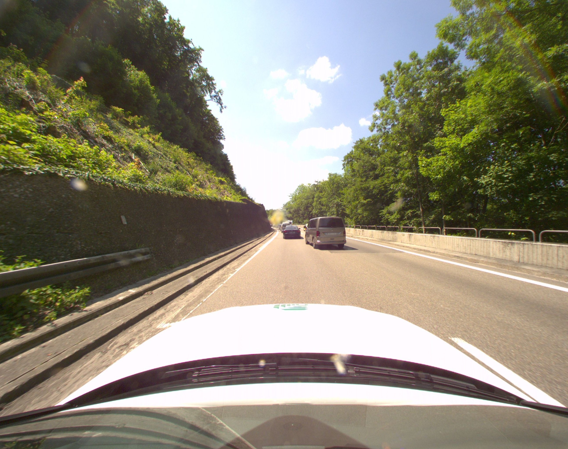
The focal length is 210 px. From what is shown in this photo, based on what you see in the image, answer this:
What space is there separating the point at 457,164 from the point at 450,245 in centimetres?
604

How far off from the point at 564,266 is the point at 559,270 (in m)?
0.35

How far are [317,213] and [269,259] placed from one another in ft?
210

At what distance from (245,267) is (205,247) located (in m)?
2.95

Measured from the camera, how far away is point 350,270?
6806 mm

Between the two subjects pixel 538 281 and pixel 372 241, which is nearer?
pixel 538 281

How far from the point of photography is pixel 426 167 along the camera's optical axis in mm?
13592

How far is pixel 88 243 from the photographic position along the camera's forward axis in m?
4.17

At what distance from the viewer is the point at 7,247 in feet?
11.7

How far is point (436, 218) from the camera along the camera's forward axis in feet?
69.3

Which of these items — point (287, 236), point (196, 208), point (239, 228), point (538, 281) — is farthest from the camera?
point (287, 236)

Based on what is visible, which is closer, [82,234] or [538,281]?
[82,234]

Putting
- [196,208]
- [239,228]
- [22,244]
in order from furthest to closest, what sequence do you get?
[239,228], [196,208], [22,244]

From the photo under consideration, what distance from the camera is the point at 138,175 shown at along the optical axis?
9.81 metres

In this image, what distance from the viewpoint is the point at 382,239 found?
17.5m

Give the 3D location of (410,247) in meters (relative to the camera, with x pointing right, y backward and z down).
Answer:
(7.16, -12.46, 1.43)

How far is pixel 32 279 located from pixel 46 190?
2042 mm

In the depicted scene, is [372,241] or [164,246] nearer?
[164,246]

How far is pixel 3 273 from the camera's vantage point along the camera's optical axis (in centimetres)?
267

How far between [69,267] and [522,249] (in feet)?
39.6

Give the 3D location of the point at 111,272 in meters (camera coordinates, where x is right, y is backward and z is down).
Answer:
(-3.69, -4.46, 1.03)

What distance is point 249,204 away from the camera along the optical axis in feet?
87.7

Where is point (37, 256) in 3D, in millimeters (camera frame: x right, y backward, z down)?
(-4313, -3664, 567)
